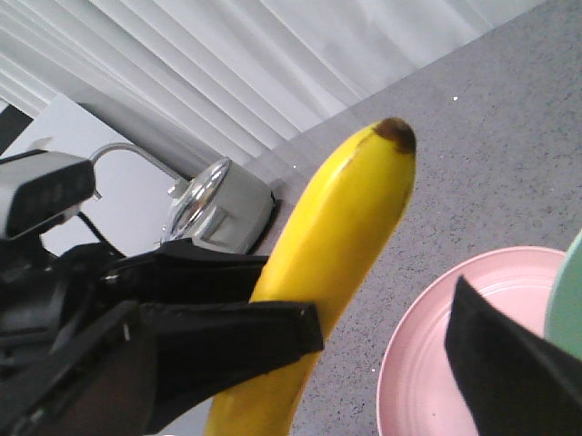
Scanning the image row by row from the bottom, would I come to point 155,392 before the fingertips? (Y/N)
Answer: Y
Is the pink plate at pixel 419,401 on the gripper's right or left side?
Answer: Right
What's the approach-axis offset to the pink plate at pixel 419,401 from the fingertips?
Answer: 188 millimetres
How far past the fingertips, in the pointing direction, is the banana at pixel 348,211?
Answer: 48 millimetres
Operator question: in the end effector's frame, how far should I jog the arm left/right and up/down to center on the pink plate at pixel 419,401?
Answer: 101 millimetres to the right / 203 millimetres down
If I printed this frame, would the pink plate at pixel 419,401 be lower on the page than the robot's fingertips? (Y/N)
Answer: Y
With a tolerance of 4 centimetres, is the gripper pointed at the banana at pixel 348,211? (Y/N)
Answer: Y
